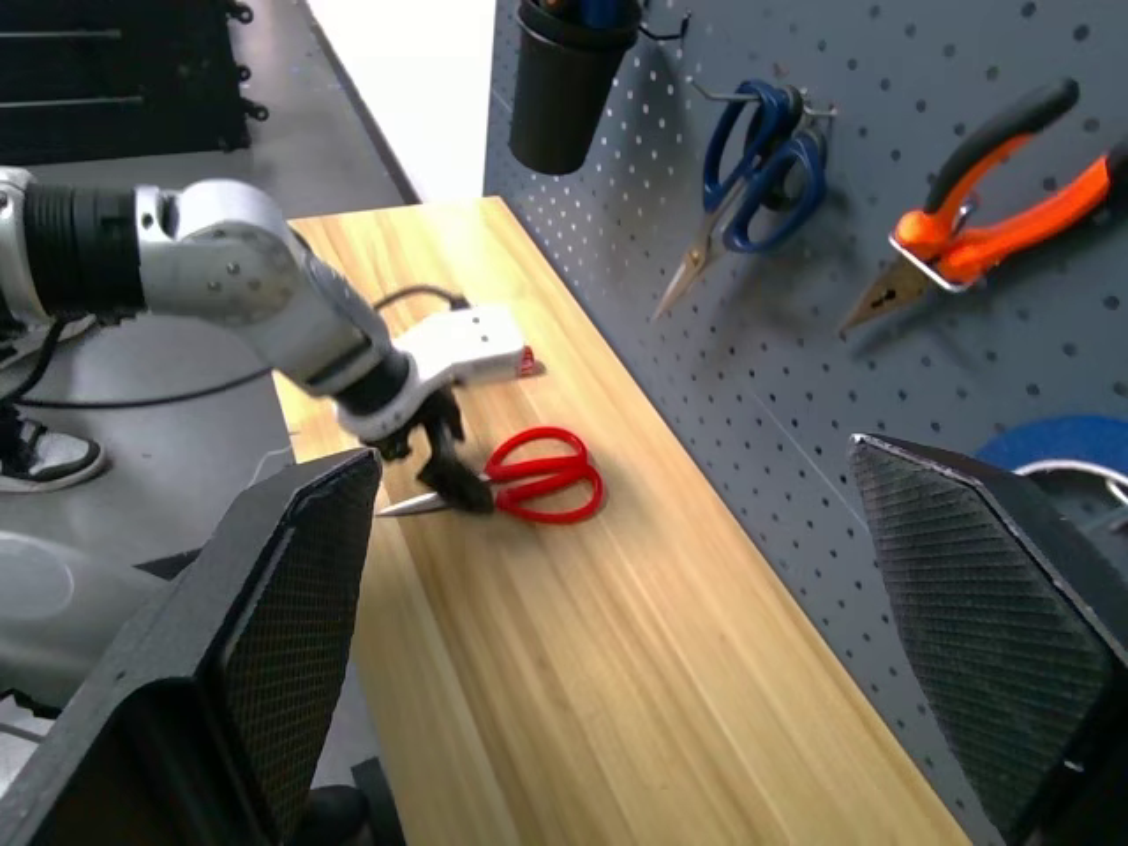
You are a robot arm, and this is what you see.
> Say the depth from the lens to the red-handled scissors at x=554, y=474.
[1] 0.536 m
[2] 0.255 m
[1] 0.536 m
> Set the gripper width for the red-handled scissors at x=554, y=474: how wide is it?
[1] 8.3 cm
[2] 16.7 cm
[1] 8.3 cm
